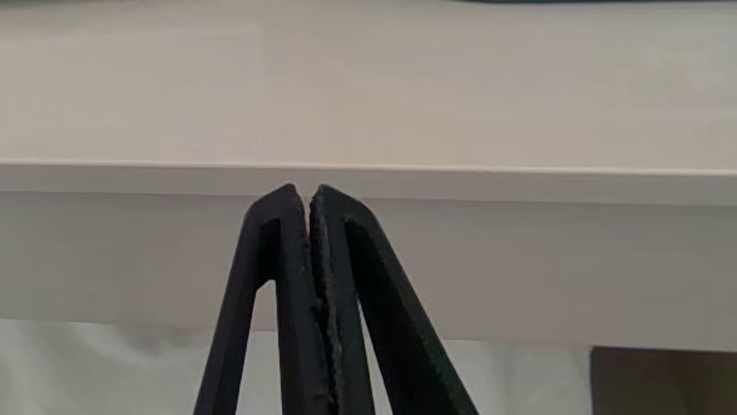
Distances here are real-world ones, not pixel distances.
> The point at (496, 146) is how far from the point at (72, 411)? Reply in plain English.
They're about 39.6 cm apart.
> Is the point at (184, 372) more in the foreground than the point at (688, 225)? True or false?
false
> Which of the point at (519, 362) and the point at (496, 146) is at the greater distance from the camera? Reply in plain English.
Farther: the point at (519, 362)
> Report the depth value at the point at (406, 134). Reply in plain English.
The point at (406, 134) sits about 31.1 cm away.
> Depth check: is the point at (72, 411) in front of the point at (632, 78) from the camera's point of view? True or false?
false
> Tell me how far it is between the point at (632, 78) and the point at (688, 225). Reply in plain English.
Best guess: 6.4 cm.
